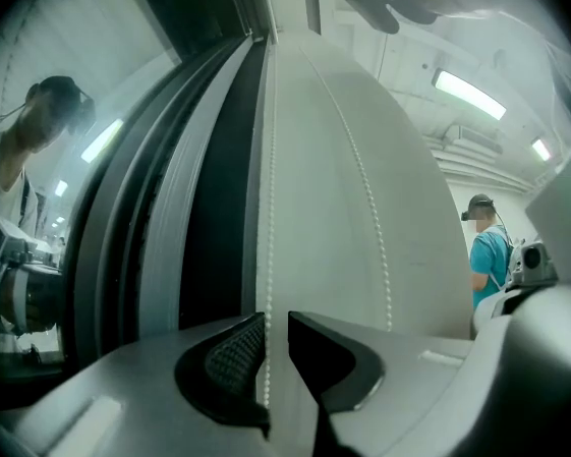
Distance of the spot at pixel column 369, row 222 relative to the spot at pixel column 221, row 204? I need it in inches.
About 5.3 inches apart.

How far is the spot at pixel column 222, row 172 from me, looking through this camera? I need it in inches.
The depth is 5.0 inches.

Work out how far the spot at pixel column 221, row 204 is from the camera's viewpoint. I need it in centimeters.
Close to 11.7 centimeters.

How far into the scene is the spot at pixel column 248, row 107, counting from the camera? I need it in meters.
I'd say 0.163 meters.

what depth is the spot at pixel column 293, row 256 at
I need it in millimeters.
That's 131 millimeters.

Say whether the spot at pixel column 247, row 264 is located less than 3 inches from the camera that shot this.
no

